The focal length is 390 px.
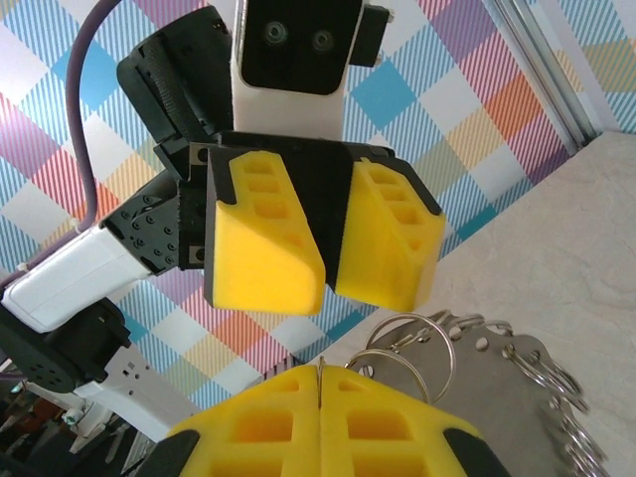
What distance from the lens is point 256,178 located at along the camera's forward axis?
12.7 centimetres

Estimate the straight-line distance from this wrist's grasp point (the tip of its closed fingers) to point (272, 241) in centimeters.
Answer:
3.8

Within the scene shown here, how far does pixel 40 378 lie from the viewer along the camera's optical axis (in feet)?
1.318

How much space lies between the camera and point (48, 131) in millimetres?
660

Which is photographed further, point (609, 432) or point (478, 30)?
point (478, 30)

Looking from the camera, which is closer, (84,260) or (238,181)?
(238,181)

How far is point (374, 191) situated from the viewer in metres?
0.141

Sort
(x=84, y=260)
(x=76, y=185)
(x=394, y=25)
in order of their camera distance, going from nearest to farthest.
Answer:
1. (x=84, y=260)
2. (x=394, y=25)
3. (x=76, y=185)

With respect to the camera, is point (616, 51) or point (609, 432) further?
point (616, 51)

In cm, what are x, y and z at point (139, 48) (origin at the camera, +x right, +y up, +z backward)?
(-9.2, 10.2, -20.6)

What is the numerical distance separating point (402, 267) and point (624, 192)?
607 millimetres

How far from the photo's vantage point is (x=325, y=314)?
2.729 ft

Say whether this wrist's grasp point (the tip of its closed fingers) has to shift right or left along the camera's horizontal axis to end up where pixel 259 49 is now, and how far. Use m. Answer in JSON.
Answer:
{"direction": "left", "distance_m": 0.022}

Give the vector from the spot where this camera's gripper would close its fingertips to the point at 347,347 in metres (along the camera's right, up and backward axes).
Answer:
(0.062, -0.168, -0.643)

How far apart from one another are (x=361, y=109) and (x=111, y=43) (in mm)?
424

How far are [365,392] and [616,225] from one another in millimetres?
598

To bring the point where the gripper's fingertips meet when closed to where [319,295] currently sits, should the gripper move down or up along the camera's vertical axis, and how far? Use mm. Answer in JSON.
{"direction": "up", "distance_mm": 21}

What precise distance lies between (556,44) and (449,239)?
38.2 cm

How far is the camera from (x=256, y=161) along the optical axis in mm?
137

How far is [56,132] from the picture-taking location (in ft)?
2.170

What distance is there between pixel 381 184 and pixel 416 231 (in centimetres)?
2.8

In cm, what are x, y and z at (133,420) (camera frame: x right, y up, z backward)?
(-21.0, -21.2, -45.2)

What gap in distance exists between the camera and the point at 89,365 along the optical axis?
0.410m

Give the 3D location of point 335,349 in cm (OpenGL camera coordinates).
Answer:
(4.3, -21.3, -75.8)

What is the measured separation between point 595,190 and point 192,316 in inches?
29.53

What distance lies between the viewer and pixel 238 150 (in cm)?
14.0

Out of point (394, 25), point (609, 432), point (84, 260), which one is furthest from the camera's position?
point (394, 25)
